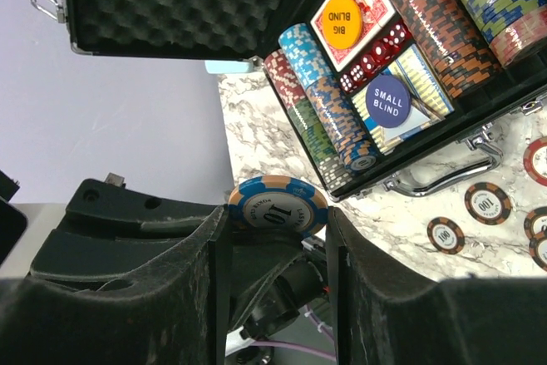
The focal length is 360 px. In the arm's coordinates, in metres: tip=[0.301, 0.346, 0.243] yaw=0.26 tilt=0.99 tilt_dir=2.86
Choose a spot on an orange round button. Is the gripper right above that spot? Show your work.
Orange round button: pixel (342, 16)
Where the gripper would land: (283, 213)
Gap right in the image ≈ -0.161 m, after correcting for the viewing angle (in raw pixels, the point is right of the landing spot)
Gap up in the image ≈ 0.069 m
Image right, in the arm's axes = (cos(yaw), sin(yaw)) = (cos(0.26), sin(0.26)) = (0.966, 0.257)
Image up, in the arm's axes = (-sin(yaw), cos(yaw)) = (-0.257, 0.966)
Move = gap right × image right + gap up × image up = -0.161 × (0.966, 0.257) + 0.069 × (-0.257, 0.966) = (-0.173, 0.025) m
New position = tip + move = (0.301, 0.346) + (-0.173, 0.025) = (0.128, 0.371) m
Distance to move = √((-0.173)² + 0.025²) = 0.175 m
Lined up (within 0.02 m)? 0.175 ≥ 0.02, so no
